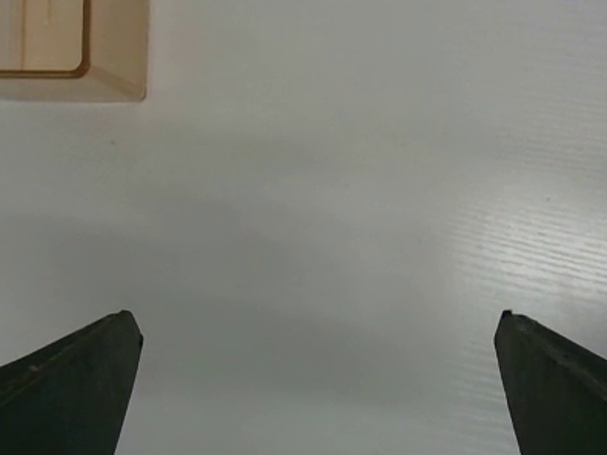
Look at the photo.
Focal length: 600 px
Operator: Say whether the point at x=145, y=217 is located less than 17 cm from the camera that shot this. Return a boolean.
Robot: False
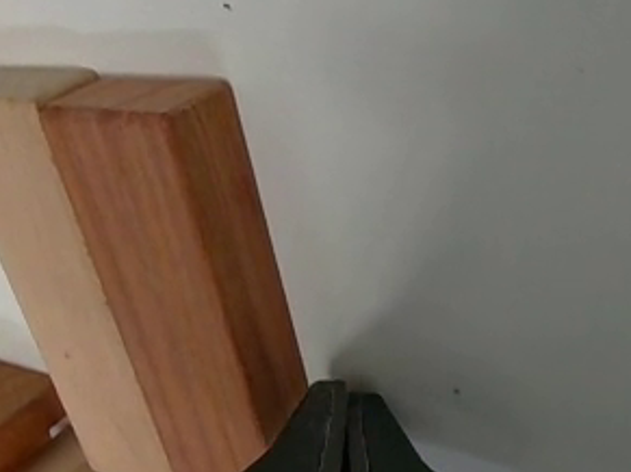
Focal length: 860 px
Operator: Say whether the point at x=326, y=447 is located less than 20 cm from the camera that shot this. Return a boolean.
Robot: True
